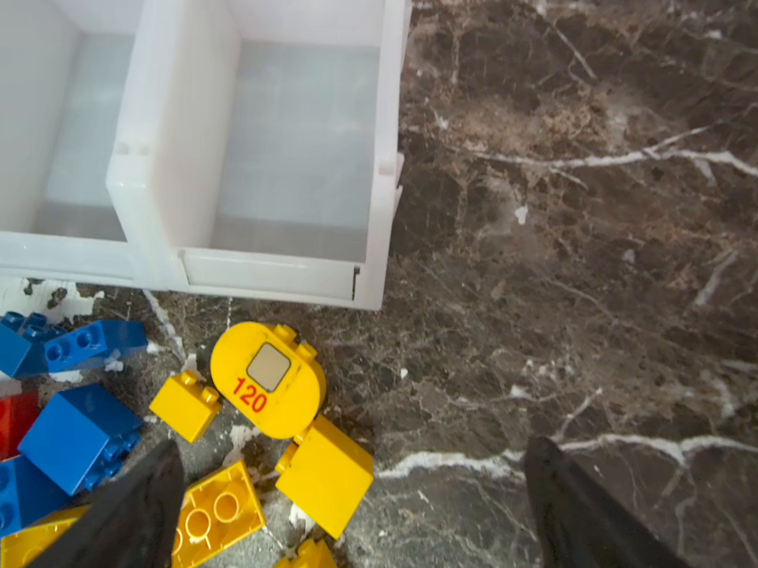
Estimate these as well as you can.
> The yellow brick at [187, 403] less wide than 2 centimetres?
No.
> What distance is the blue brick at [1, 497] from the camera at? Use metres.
0.187 metres.
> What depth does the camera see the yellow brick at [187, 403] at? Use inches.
8.6 inches.
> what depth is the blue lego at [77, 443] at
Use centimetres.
19.8 centimetres.
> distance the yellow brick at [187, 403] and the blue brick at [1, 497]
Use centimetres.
9.0 centimetres.
